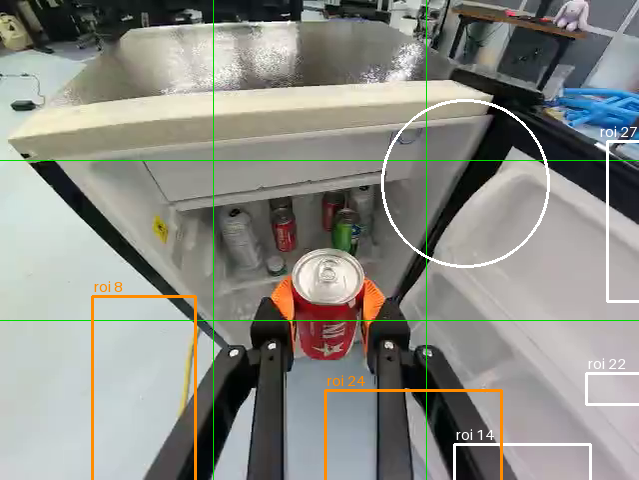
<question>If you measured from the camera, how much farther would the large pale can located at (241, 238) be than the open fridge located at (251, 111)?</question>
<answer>0.282m.</answer>
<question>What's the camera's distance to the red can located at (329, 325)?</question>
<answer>0.181m.</answer>
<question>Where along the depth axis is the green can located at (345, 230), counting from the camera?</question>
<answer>0.529m.</answer>
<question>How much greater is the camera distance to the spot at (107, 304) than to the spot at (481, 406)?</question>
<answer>0.534m.</answer>
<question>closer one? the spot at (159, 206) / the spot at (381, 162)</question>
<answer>The spot at (159, 206).</answer>
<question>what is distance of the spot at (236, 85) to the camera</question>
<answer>0.242m.</answer>
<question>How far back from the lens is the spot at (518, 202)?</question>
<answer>0.246m.</answer>
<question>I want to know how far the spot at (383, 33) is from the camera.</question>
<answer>0.416m.</answer>
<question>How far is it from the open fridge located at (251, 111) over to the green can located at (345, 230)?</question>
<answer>0.351m.</answer>
